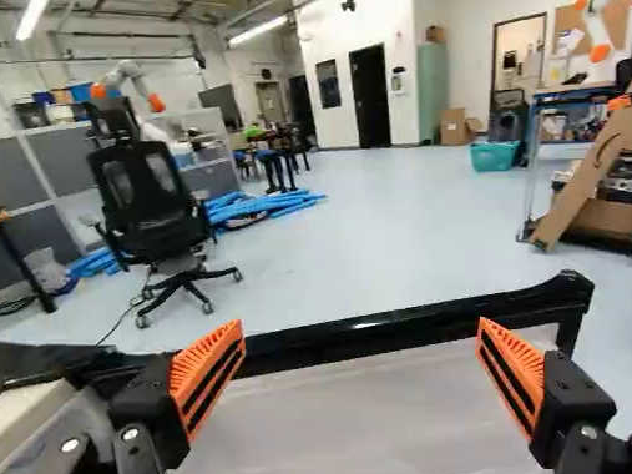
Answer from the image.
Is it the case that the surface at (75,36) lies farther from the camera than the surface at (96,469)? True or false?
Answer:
true
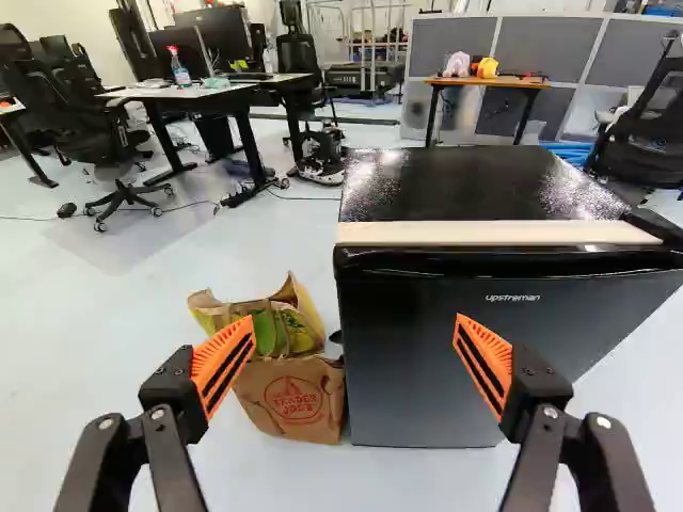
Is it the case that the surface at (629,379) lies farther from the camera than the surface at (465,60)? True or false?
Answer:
false
